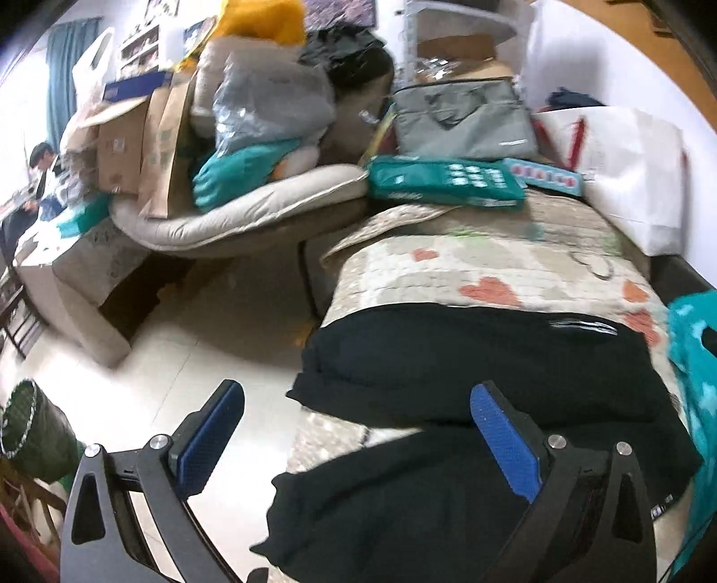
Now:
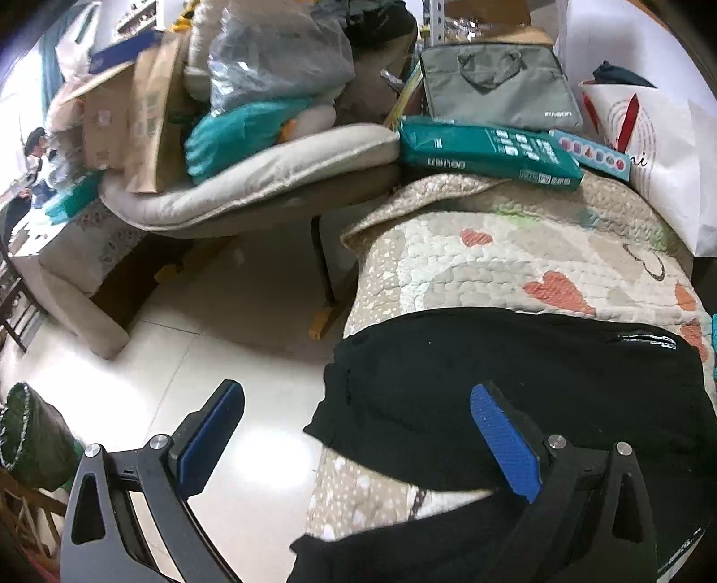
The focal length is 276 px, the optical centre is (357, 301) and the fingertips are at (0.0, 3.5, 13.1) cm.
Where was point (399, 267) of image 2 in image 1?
[361, 279]
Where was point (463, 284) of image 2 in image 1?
[408, 288]
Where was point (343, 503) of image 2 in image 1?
[313, 445]
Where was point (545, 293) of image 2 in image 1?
[477, 293]
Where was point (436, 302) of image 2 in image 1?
[385, 301]
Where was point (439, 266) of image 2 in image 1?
[391, 276]
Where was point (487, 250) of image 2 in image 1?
[432, 264]
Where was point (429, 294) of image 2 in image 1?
[382, 296]
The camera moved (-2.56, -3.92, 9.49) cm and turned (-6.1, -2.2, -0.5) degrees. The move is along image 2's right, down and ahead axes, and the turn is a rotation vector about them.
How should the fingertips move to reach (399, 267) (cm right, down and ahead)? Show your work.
Same point in image 1: (361, 279)
Lens distortion: small
With the camera's turn undone = (361, 279) rotated by (6.1, 2.2, 0.5) degrees = (372, 249)
Disparity in x = 372 − 399 = -27 px
Pixels from centre = 372 − 357 = 15 px
Depth = (focal length × move right − pixels from centre × move ahead) ÷ disparity = (276 × (-2.56) − 15 × 9.49) ÷ (-27) = (-706.56 − 142.35) ÷ (-27) = -848.91 ÷ (-27) = 31.4 cm
Right of the camera = (x − centre x) × depth ÷ focal length = (399 − 357) × 31.4 ÷ 276 = 4.8 cm
Down from the camera = (y − centre y) × depth ÷ focal length = (267 − 301) × 31.4 ÷ 276 = -3.9 cm
Offset = (right, down, depth) − fingertips = (4.8, -3.9, 31.4) − (0.0, 3.5, 13.1) = (4.8, -7.4, 18.3) cm
Between the fingers? no
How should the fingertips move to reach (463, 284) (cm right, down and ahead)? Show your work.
Same point in image 1: (408, 288)
Lens distortion: too large to triangulate
Depth by eye ≈ 27.4 cm
Right of the camera ≈ 11.1 cm
Down from the camera ≈ -1.7 cm
Offset = (right, down, depth) − fingertips = (11.1, -1.7, 27.4) − (0.0, 3.5, 13.1) = (11.1, -5.2, 14.3) cm
Between the fingers? no
